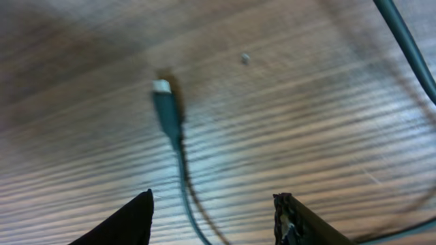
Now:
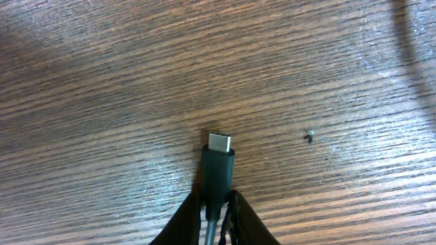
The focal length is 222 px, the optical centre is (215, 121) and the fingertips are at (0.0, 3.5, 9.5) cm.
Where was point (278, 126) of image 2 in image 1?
[219, 53]
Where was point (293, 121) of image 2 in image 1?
[231, 47]
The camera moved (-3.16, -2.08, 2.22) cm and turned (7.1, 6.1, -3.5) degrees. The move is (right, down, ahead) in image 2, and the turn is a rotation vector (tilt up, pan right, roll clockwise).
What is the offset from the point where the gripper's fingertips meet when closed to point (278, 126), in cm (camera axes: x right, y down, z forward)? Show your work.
Same point in image 1: (219, 53)
Lens distortion: small
With the camera's turn undone = (219, 53) rotated by (-7.1, -6.1, 3.5) degrees = (199, 82)
Shift in x = 199 - 278 = -79 px
Pixels from centre = 199 - 215 = -16 px
Depth = (focal length · move right - pixels from centre · move ahead) / shift = (222 · (-3.16) - (-16) · 2.22) / (-79) = (-701.52 - (-35.52)) / (-79) = -666 / (-79) = 8.4 cm
Right of the camera = (x - centre x) · depth / focal length = (278 - 215) · 8.4 / 222 = 2.4 cm
Down from the camera = (y - centre y) · depth / focal length = (126 - 121) · 8.4 / 222 = 0.2 cm
Offset = (right, down, depth) - fingertips = (2.4, 0.2, 8.4) - (0.0, 3.5, 9.5) = (2.4, -3.3, -1.1) cm
Between the fingers? no
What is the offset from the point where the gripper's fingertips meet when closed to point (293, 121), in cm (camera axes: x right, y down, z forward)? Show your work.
Same point in image 1: (231, 47)
Lens distortion: small
With the camera's turn undone = (231, 47) rotated by (-7.1, -6.1, 3.5) degrees = (211, 77)
Shift in x = 211 - 293 = -82 px
Pixels from centre = 211 - 215 = -4 px
Depth = (focal length · move right - pixels from centre · move ahead) / shift = (222 · (-3.16) - (-4) · 2.22) / (-82) = (-701.52 - (-8.88)) / (-82) = -692.64 / (-82) = 8.4 cm
Right of the camera = (x - centre x) · depth / focal length = (293 - 215) · 8.4 / 222 = 3.0 cm
Down from the camera = (y - centre y) · depth / focal length = (121 - 121) · 8.4 / 222 = 0.0 cm
Offset = (right, down, depth) - fingertips = (3.0, 0.0, 8.4) - (0.0, 3.5, 9.5) = (3.0, -3.5, -1.1) cm
Between the fingers? no
